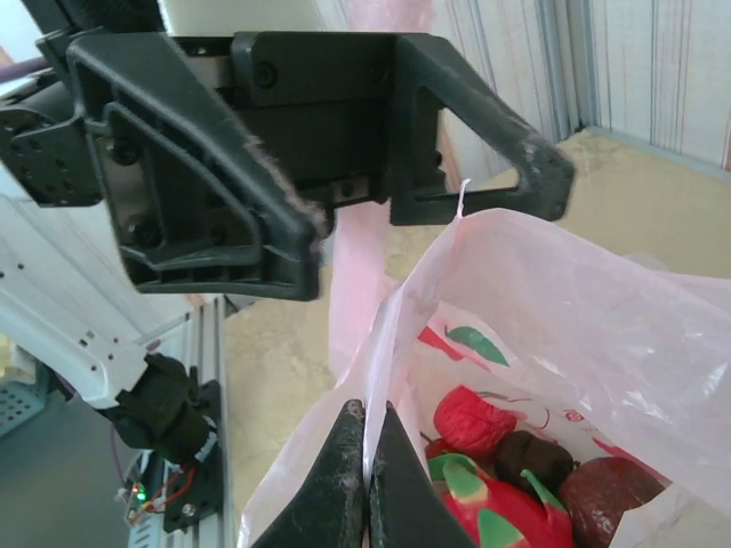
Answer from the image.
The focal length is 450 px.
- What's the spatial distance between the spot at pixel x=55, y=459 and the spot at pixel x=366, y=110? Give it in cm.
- 75.9cm
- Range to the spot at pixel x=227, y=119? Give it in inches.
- 4.0in
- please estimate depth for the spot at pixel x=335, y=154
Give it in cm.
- 16.4cm
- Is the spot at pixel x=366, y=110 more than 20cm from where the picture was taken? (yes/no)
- no
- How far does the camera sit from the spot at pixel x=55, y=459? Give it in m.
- 0.663m
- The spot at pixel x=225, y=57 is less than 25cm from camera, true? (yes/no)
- yes
